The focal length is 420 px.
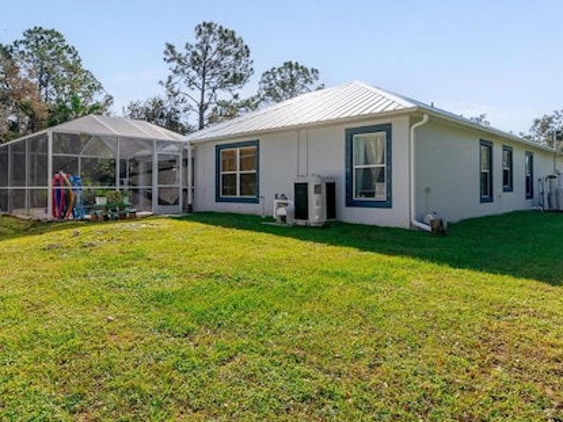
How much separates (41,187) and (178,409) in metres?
10.8

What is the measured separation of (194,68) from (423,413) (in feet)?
88.6

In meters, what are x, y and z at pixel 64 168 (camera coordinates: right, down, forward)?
(-6.02, -1.19, 11.57)

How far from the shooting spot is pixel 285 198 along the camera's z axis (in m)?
10.2

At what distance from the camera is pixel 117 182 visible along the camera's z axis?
11.3 metres

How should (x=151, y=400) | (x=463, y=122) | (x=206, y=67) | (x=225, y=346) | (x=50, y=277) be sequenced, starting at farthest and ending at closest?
(x=206, y=67) > (x=463, y=122) > (x=50, y=277) > (x=225, y=346) > (x=151, y=400)

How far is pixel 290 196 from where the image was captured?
34.1 ft

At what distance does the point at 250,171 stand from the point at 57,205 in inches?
199

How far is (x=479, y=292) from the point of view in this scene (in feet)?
14.1

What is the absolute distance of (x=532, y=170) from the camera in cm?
1489

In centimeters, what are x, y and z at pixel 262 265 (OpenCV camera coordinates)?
(-24, 69, 545)

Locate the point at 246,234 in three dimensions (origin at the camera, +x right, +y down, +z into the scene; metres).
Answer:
(-0.67, 0.42, 8.03)

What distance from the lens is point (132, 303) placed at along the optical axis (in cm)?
409

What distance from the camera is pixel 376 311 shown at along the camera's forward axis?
377cm

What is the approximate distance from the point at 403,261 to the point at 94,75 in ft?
85.5

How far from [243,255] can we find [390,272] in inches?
82.1

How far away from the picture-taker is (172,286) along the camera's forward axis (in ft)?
15.0

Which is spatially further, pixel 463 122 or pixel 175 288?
pixel 463 122

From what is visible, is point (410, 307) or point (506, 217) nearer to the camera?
point (410, 307)

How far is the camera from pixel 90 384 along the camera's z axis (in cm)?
270

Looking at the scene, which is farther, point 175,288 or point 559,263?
point 559,263

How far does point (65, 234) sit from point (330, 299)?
20.8 ft

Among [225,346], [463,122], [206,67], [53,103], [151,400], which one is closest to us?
[151,400]
